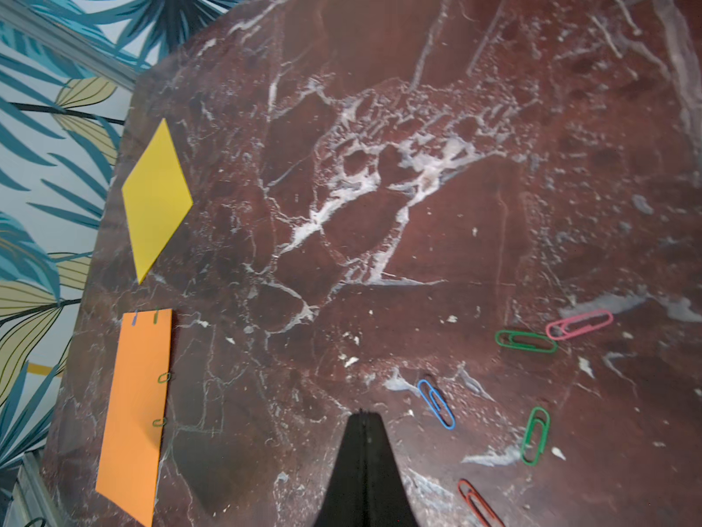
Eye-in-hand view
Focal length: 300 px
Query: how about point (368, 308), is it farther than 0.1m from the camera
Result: Yes
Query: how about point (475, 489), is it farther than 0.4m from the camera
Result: No
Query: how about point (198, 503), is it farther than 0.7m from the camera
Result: No
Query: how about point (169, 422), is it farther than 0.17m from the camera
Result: Yes
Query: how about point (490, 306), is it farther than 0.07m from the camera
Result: Yes
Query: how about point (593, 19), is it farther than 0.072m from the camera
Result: Yes
